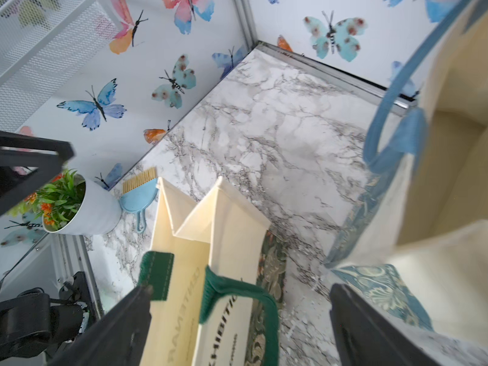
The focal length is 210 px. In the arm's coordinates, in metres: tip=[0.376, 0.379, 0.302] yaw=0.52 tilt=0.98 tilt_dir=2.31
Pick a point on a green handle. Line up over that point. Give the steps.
Green handle: pixel (235, 291)
Spot straight below the gripper: (290, 298)
Gap right in the picture ≈ -0.026 m
Gap up in the picture ≈ 0.005 m
Picture right, in the arm's axes = (cos(yaw), sin(yaw)) = (cos(0.52), sin(0.52)) = (0.868, 0.497)
Picture up, in the arm's axes = (-sin(yaw), cos(yaw)) = (-0.497, 0.868)
Move = gap right × picture right + gap up × picture up = -0.026 × (0.868, 0.497) + 0.005 × (-0.497, 0.868) = (-0.025, -0.009) m
New position = tip + move = (0.376, 0.379) + (-0.025, -0.009) = (0.351, 0.370) m
Distance to move = √((-0.025)² + (-0.009)²) = 0.027 m
Lined up to begin with (within 0.02 m)? 0.027 ≥ 0.02, so no
